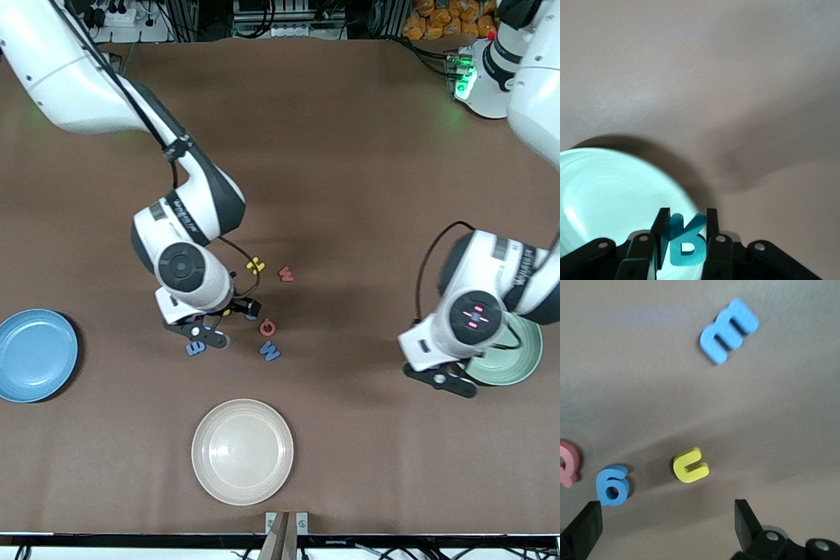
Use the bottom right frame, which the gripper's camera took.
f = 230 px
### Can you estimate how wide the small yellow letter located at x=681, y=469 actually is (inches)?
Around 0.9 in, I'd say.

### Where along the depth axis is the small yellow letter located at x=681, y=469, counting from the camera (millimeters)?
171 mm.

